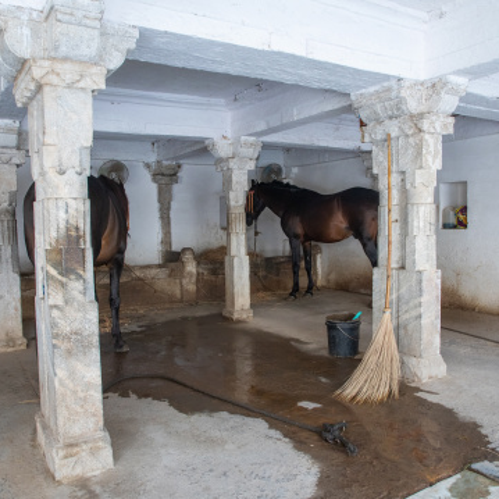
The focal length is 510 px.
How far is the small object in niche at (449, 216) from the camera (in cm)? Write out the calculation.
Edge pixels: (448, 205), (448, 229)
Actual span ≈ 39.2 cm
Apparent span = 229 - 205 = 24 px
Distance = focal length × actual span / apparent span = 510 × 39.2 / 24 = 833.0 cm
